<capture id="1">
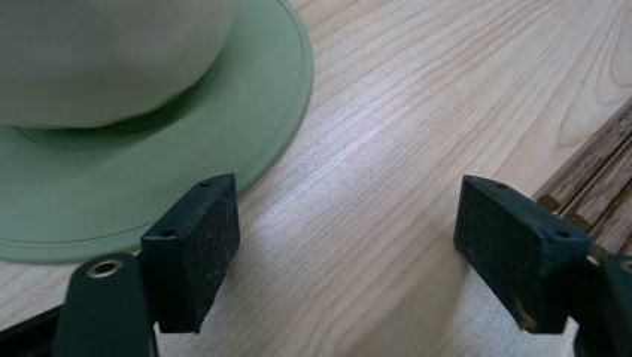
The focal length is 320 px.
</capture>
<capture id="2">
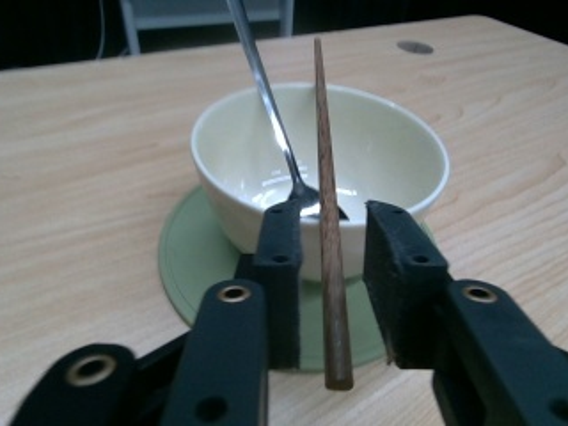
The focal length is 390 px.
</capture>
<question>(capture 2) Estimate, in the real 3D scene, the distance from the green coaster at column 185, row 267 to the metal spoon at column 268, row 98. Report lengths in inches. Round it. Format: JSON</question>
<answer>{"value_in": 4}</answer>
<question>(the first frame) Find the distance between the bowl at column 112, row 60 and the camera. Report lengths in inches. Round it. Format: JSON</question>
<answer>{"value_in": 3}</answer>
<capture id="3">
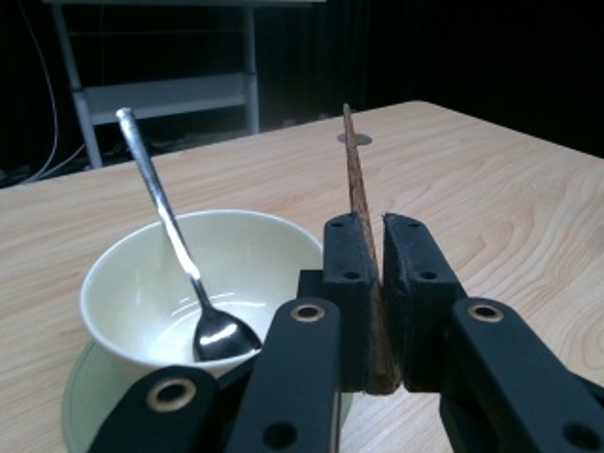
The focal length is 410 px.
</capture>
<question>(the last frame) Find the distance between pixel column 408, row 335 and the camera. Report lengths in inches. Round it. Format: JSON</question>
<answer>{"value_in": 3}</answer>
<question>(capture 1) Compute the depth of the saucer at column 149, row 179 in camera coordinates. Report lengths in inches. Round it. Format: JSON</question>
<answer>{"value_in": 4}</answer>
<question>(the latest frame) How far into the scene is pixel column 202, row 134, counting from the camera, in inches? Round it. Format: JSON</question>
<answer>{"value_in": 82}</answer>
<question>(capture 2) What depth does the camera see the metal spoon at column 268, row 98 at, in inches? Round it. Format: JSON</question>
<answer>{"value_in": 9}</answer>
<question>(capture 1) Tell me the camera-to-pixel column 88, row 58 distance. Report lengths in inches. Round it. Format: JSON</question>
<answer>{"value_in": 3}</answer>
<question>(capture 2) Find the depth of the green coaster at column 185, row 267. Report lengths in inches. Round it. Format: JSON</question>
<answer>{"value_in": 8}</answer>
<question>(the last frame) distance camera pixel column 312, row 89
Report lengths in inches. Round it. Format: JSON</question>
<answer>{"value_in": 87}</answer>
